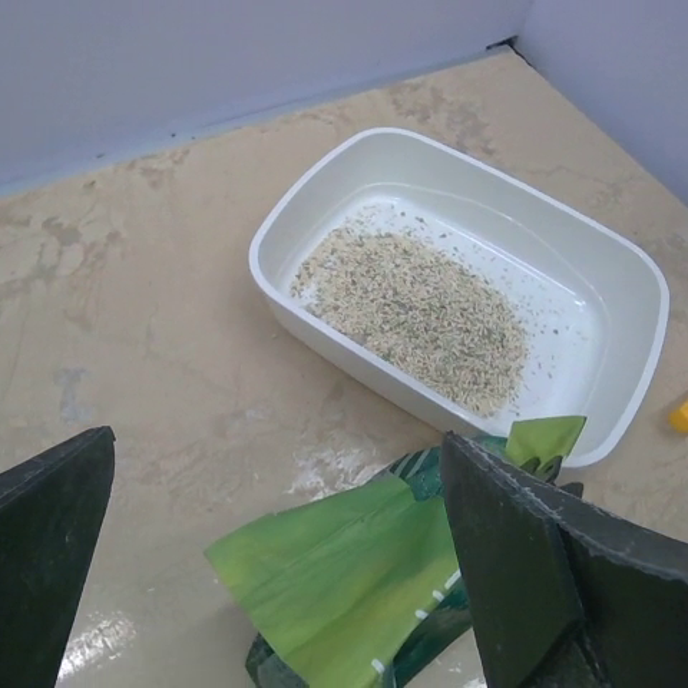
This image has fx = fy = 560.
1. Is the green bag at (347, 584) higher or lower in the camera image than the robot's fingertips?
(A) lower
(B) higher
A
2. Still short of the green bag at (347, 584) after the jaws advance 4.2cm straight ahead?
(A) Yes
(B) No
B
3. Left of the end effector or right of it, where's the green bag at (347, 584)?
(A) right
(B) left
A
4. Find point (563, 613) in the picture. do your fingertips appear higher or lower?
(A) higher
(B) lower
A
